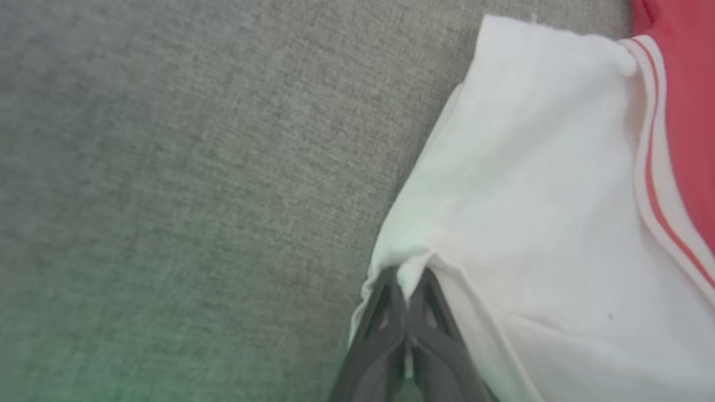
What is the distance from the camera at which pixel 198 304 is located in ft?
0.26

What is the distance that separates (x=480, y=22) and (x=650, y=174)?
0.251 ft

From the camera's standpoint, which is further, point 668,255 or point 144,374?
point 668,255

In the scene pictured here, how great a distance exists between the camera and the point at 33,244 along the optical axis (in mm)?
75

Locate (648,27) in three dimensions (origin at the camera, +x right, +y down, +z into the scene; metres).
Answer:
(0.115, -0.069, 0.139)

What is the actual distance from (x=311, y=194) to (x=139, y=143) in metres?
0.03

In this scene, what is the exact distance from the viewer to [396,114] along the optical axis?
9.5 cm

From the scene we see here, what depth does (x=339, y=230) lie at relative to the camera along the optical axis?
0.09m

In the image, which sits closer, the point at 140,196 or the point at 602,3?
the point at 140,196

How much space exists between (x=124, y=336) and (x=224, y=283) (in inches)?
0.75

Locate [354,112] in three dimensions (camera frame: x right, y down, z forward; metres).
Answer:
(-0.001, -0.021, 0.093)

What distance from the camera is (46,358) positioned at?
0.07 metres

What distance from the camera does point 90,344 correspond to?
2.91 inches

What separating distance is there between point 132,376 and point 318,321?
34 mm

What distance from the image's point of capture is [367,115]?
9.3cm

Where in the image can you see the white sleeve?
[564,201]

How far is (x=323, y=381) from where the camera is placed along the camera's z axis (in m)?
0.08
